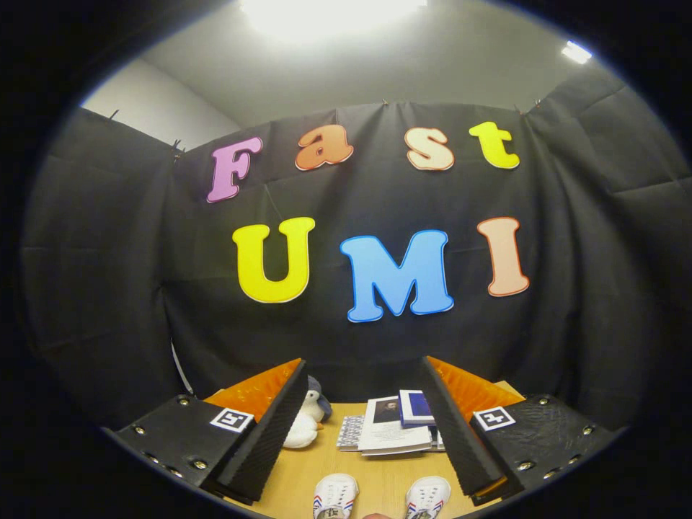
**Find the depth of pixel (305, 226). Use cm. Number only.**
80.8

**need distance pixel (237, 227) to the white plush bird at (305, 422)
Use cm. Number only.**
81.8

**Estimate the distance between the camera and pixel (509, 313). Use cm. Number only.**
63.0

**Can you estimate how far pixel (549, 231) is from pixel (305, 226) (cm)? Number only.**
88.3

**how far is pixel (509, 313) from pixel (378, 153) in real life
Use cm. Number only.**
80.2

**So how much further back is pixel (202, 296) than the white plush bird at (305, 422), then (cm)? Number only.**
40.0

**Please estimate how far pixel (202, 296) lies from pixel (376, 348). Use cm. Number only.**
74.7

